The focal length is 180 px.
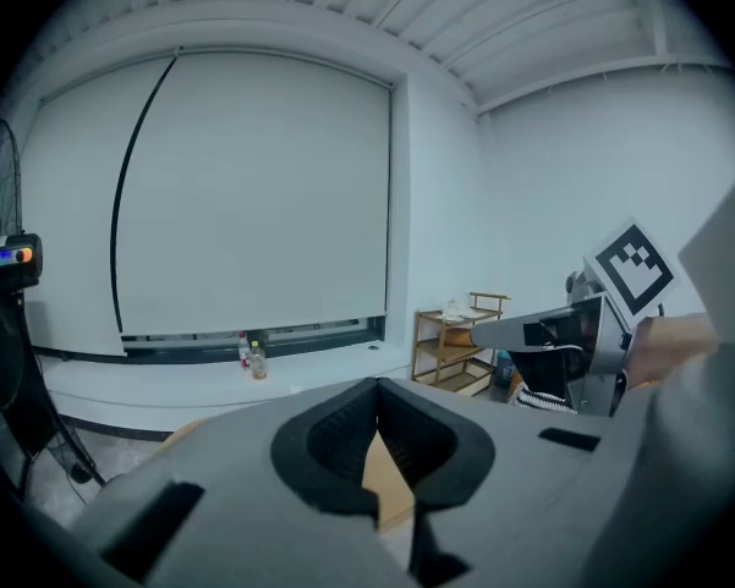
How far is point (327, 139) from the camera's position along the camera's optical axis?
991 millimetres

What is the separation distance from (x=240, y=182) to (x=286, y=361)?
1112 mm

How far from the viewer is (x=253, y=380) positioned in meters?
0.889

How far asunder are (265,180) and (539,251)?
2.111 m

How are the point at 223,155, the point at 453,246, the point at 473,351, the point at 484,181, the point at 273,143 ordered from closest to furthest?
the point at 223,155, the point at 273,143, the point at 473,351, the point at 453,246, the point at 484,181

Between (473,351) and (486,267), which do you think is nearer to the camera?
(473,351)

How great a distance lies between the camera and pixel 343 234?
3.799 ft

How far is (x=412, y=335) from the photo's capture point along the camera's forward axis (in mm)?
1277

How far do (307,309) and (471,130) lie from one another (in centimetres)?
226.8

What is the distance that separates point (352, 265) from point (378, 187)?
606 millimetres

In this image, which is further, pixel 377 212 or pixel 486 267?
pixel 486 267

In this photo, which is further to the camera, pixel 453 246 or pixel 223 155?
pixel 453 246

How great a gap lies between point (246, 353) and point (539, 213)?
243.2 cm

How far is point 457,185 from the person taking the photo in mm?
1294

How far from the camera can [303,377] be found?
982mm

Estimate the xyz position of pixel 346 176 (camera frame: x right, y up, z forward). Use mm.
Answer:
(-143, 779, 1100)

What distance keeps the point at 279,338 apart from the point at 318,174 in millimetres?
1176

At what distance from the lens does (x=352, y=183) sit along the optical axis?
1129 millimetres

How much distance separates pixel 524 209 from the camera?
1.274 meters

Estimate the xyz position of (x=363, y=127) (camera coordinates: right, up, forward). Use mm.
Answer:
(-38, 1224, 1084)

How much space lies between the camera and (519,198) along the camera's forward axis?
129.3 centimetres

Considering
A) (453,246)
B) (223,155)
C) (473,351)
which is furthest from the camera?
(453,246)

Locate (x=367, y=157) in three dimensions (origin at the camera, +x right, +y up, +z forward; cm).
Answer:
(-0.7, 97.9, 113.9)
